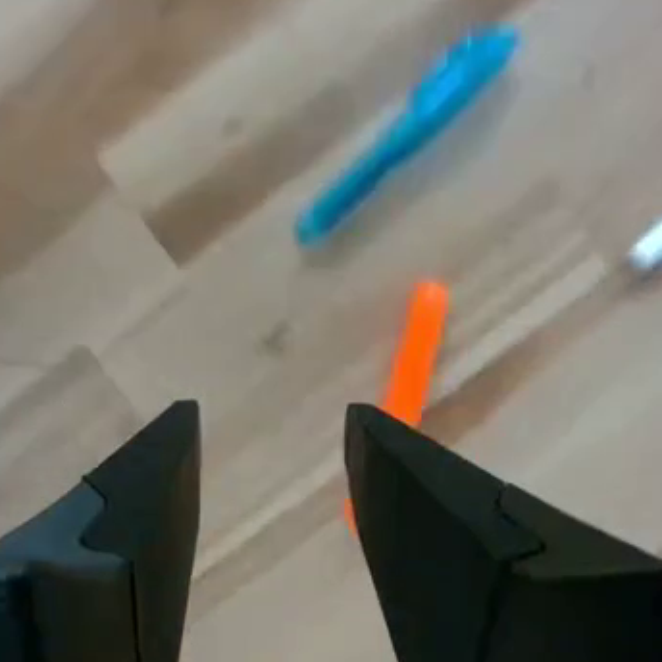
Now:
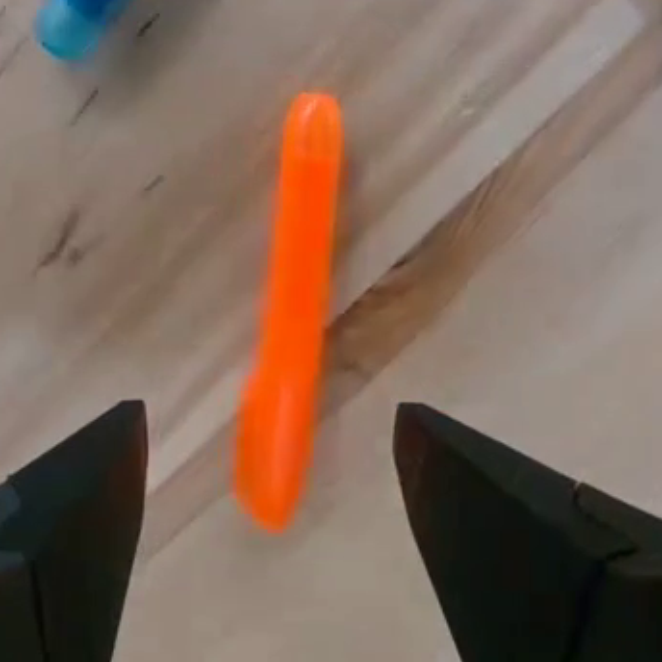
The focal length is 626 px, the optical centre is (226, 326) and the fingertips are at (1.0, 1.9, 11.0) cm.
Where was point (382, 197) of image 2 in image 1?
[461, 341]
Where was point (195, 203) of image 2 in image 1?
[357, 327]
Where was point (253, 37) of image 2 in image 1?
[404, 247]
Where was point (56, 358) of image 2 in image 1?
[253, 407]
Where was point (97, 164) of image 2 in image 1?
[305, 297]
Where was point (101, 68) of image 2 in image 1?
[319, 249]
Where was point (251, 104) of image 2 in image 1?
[397, 281]
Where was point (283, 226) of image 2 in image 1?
[408, 348]
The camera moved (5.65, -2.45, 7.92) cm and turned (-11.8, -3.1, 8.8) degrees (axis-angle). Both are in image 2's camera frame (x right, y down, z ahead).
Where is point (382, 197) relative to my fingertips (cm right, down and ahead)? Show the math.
In image 1: (461, 341)
Lens distortion: small
With the camera's turn undone = (461, 341) rotated by (11.8, 3.1, -8.8) degrees = (496, 169)
Shift in x = 496 - 382 = 114 px
Pixels from centre = 496 - 226 = 270 px
Depth = (focal length · move right - pixels from centre · move ahead) / shift = (626 · 5.65 - 270 · 7.92) / 114 = (3536.9 - 2138.4) / 114 = 1398.5 / 114 = 12.3 cm
Right of the camera = (x - centre x) · depth / focal length = (382 - 226) · 12.3 / 626 = 3.1 cm
Down from the camera = (y - centre y) · depth / focal length = (197 - 326) · 12.3 / 626 = -2.5 cm
From the fingertips = (right, down, depth) - fingertips = (3.1, -2.5, 12.3) - (1.0, 1.9, 11.0) = (2.1, -4.4, 1.3) cm
Would closing now pinch that exact spot? no
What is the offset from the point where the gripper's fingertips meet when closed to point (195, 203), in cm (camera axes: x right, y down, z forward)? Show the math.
In image 1: (357, 327)
Lens distortion: small
With the camera's turn undone = (357, 327) rotated by (11.8, 3.1, -8.8) degrees = (385, 172)
Shift in x = 385 - 195 = 190 px
Pixels from centre = 385 - 226 = 159 px
Depth = (focal length · move right - pixels from centre · move ahead) / shift = (626 · 5.65 - 159 · 7.92) / 190 = (3536.9 - 1259.28) / 190 = 2277.62 / 190 = 12.0 cm
Right of the camera = (x - centre x) · depth / focal length = (195 - 226) · 12.0 / 626 = -0.6 cm
Down from the camera = (y - centre y) · depth / focal length = (203 - 326) · 12.0 / 626 = -2.4 cm
From the fingertips = (right, down, depth) - fingertips = (-0.6, -2.4, 12.0) - (1.0, 1.9, 11.0) = (-1.6, -4.3, 1.0) cm
Would closing now pinch that exact spot? no
